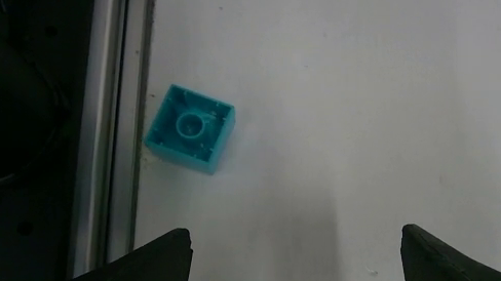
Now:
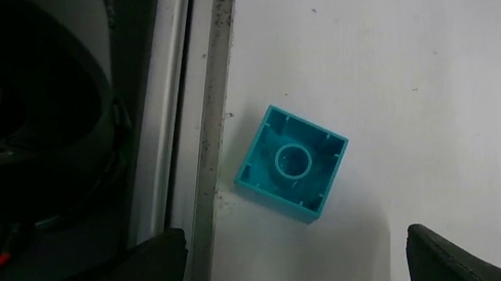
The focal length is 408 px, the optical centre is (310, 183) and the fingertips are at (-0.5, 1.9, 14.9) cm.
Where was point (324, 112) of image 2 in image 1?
[226, 88]
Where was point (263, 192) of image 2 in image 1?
[170, 150]
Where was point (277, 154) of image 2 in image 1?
[178, 120]
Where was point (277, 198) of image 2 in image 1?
[181, 154]
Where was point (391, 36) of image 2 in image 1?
[285, 24]
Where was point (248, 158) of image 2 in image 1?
[154, 124]
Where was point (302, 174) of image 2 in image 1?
[197, 135]
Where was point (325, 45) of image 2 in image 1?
[229, 35]
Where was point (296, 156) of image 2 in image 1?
[193, 121]
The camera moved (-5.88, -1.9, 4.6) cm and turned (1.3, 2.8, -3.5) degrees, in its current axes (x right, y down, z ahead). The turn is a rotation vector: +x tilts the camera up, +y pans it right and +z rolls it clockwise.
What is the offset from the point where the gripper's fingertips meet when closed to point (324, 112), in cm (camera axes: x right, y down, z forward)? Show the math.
Match in image 1: (226, 88)
Lens distortion: small
Corrected for the turn = (226, 88) rotated by (-1.3, -2.8, 3.5) degrees = (211, 91)
Disparity in x = 211 − 324 = -113 px
Pixels from centre = 211 − 310 = -99 px
Depth = (focal length × move right − pixels from centre × move ahead) ÷ disparity = (408 × (-5.88) − (-99) × 4.6) ÷ (-113) = (-2399.04 − (-455.4)) ÷ (-113) = -1943.64 ÷ (-113) = 17.2 cm
Right of the camera = (x − centre x) × depth ÷ focal length = (324 − 310) × 17.2 ÷ 408 = 0.6 cm
Down from the camera = (y − centre y) × depth ÷ focal length = (112 − 183) × 17.2 ÷ 408 = -3.0 cm
Offset = (right, down, depth) − fingertips = (0.6, -3.0, 17.2) − (-0.5, 1.9, 14.9) = (1.1, -4.9, 2.3) cm
Between the fingers? no
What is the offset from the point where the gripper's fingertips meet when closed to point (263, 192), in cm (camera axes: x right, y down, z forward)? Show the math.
Match in image 1: (170, 150)
Lens distortion: small
Corrected for the turn = (170, 150) rotated by (-1.3, -2.8, 3.5) degrees = (150, 150)
Disparity in x = 150 − 263 = -113 px
Pixels from centre = 150 − 310 = -160 px
Depth = (focal length × move right − pixels from centre × move ahead) ÷ disparity = (408 × (-5.88) − (-160) × 4.6) ÷ (-113) = (-2399.04 − (-736)) ÷ (-113) = -1663.04 ÷ (-113) = 14.7 cm
Right of the camera = (x − centre x) × depth ÷ focal length = (263 − 310) × 14.7 ÷ 408 = -1.7 cm
Down from the camera = (y − centre y) × depth ÷ focal length = (192 − 183) × 14.7 ÷ 408 = 0.3 cm
Offset = (right, down, depth) − fingertips = (-1.7, 0.3, 14.7) − (-0.5, 1.9, 14.9) = (-1.2, -1.6, -0.2) cm
Between the fingers? maybe
